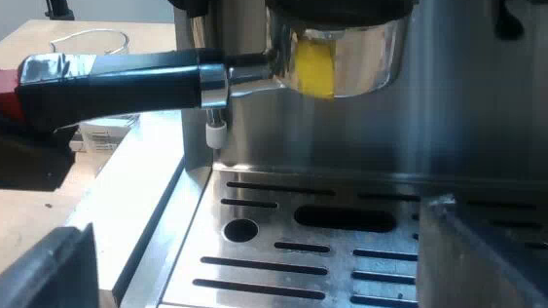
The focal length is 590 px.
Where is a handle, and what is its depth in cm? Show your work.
Pixel: (64, 90)
Edge pixels: (18, 96), (224, 70)
Apparent size = sqrt((224 - 18)**2 + (96 - 70)**2) = 208 px
Real size ~ 8.1 cm
Depth = focal length * real size / apparent size = 590 * 8.1 / 208 = 23.0 cm
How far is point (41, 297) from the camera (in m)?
0.081
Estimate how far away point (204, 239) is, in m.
0.325
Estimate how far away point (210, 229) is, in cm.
33.1
